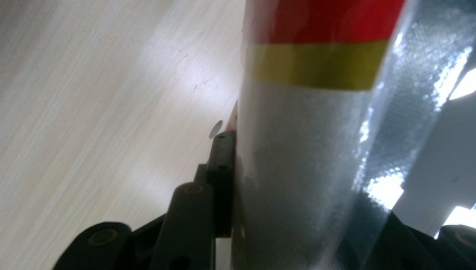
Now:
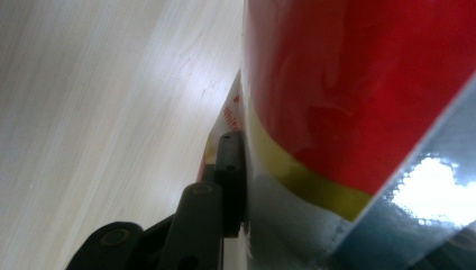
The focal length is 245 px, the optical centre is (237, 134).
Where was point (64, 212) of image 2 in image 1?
[45, 184]
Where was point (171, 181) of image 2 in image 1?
[150, 167]
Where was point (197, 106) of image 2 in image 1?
[187, 99]
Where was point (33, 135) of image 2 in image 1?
[29, 108]
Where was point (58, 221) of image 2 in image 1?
[38, 191]
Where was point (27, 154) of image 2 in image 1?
[21, 125]
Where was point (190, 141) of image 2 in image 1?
[175, 131]
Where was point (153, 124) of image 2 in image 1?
[143, 111]
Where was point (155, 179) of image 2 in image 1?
[136, 163]
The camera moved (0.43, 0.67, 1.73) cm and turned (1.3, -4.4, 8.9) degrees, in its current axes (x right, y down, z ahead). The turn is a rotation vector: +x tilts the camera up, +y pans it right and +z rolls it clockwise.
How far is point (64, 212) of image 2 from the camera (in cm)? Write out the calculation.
In image 1: (45, 184)
Lens distortion: small
With the camera's turn undone = (45, 184) rotated by (-1.3, 4.4, -8.9) degrees = (82, 213)
Shift in x = 82 − 64 = 18 px
Pixels from centre = 82 − 237 = -155 px
Depth = (focal length × move right − pixels from centre × move ahead) / shift = (245 × 0.43 − (-155) × 1.73) / 18 = (105.35 − (-268.15)) / 18 = 373.5 / 18 = 20.8 cm
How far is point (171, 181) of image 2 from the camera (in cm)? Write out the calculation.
In image 1: (150, 167)
Lens distortion: small
With the camera's turn undone = (150, 167) rotated by (-1.3, 4.4, -8.9) degrees = (177, 183)
Shift in x = 177 − 171 = 6 px, too small to triangulate
Depth by eye ≈ 36.6 cm
